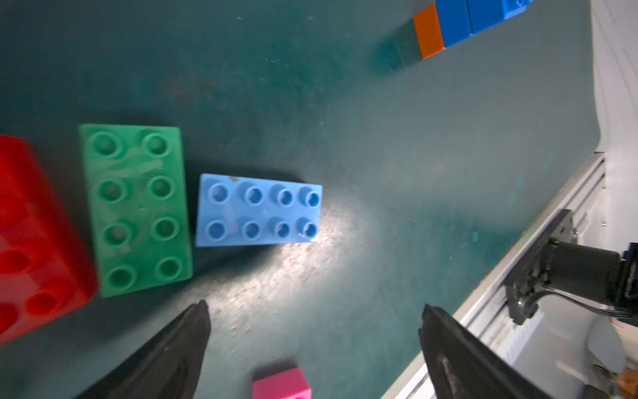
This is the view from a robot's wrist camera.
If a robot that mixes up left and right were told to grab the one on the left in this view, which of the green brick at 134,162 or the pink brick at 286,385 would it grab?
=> the pink brick
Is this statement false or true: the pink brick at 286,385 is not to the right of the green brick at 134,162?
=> false
